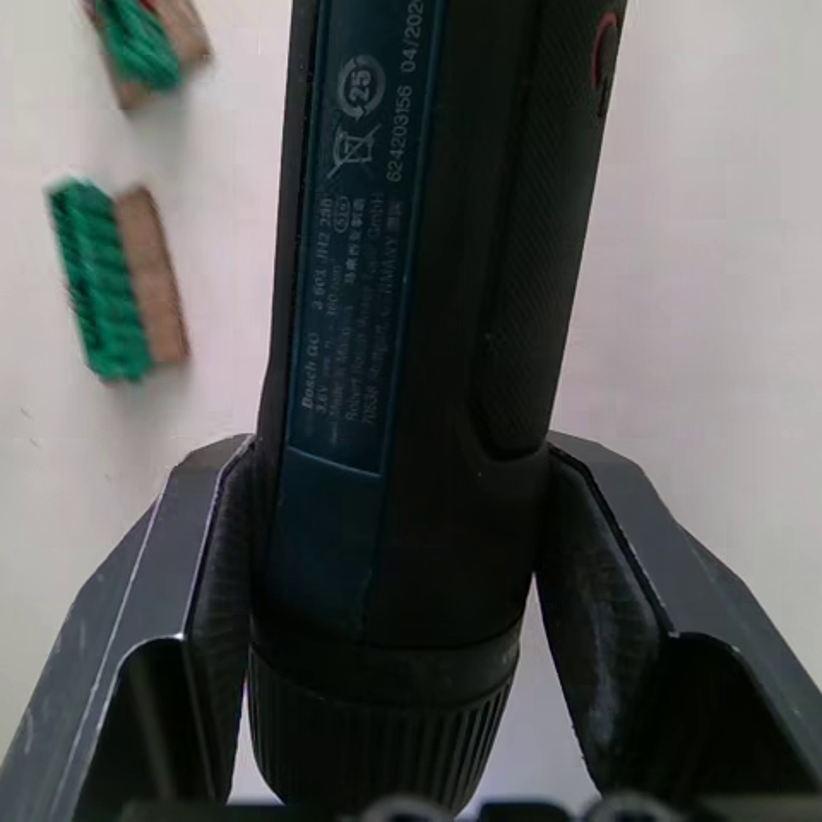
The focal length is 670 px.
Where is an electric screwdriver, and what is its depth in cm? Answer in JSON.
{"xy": [447, 119], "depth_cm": 6.2}
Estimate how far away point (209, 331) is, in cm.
15.8
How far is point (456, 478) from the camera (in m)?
0.07
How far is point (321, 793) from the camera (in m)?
0.08
